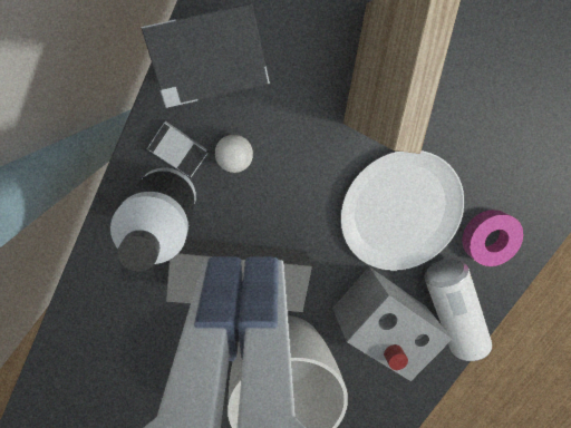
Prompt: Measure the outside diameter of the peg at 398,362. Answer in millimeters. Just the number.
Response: 23

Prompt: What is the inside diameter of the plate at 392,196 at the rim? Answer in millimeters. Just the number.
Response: 150

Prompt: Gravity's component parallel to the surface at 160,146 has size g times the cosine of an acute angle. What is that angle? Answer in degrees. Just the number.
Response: 90

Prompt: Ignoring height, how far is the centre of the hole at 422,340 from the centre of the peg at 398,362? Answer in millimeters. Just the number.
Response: 37

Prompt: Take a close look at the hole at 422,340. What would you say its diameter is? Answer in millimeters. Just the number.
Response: 18

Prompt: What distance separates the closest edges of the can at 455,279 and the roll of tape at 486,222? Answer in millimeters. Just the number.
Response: 15

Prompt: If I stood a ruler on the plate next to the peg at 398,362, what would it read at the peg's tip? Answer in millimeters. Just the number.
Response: 17

